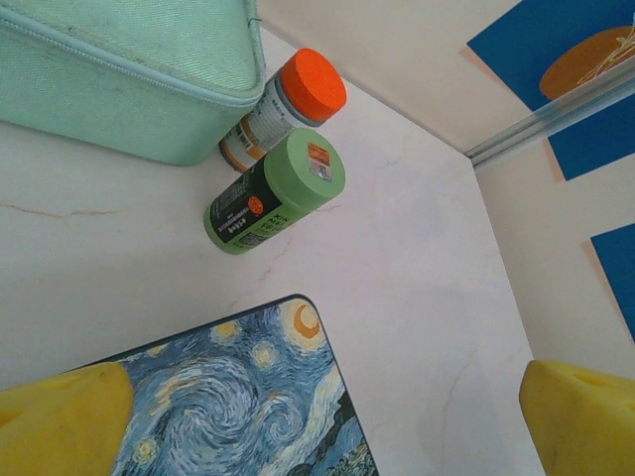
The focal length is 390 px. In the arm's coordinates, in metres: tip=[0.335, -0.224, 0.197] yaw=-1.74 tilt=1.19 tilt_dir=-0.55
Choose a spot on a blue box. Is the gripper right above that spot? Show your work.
Blue box: pixel (239, 398)
Where the gripper would land: (153, 423)
Gap right in the picture: about 0.038 m
Gap up in the picture: about 0.014 m
Picture right, in the arm's axes = (cos(yaw), sin(yaw)) = (cos(-1.74), sin(-1.74)) = (-0.168, -0.986)
Picture up, in the arm's axes = (-sin(yaw), cos(yaw)) = (0.986, -0.168)
Move = gap right * picture right + gap up * picture up = 0.038 * (-0.168, -0.986) + 0.014 * (0.986, -0.168) = (0.007, -0.040) m
Target = tip + move = (0.335, -0.224) + (0.007, -0.040) = (0.342, -0.264) m
Distance to move = sqrt(0.007^2 + (-0.040)^2) = 0.041 m
Lined up (within 0.02 m)? 0.041 >= 0.02, so no
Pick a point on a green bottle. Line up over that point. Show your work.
Green bottle: pixel (273, 193)
Where the gripper would land: (153, 423)
Gap right in the picture: about 0.040 m
Gap up in the picture: about 0.133 m
Picture right, in the arm's axes = (cos(yaw), sin(yaw)) = (cos(-1.74), sin(-1.74)) = (-0.168, -0.986)
Picture up, in the arm's axes = (-sin(yaw), cos(yaw)) = (0.986, -0.168)
Move = gap right * picture right + gap up * picture up = 0.040 * (-0.168, -0.986) + 0.133 * (0.986, -0.168) = (0.124, -0.062) m
Target = tip + move = (0.335, -0.224) + (0.124, -0.062) = (0.459, -0.286) m
Distance to move = sqrt(0.124^2 + (-0.062)^2) = 0.139 m
Lined up already (within 0.02 m)? 0.139 >= 0.02, so no
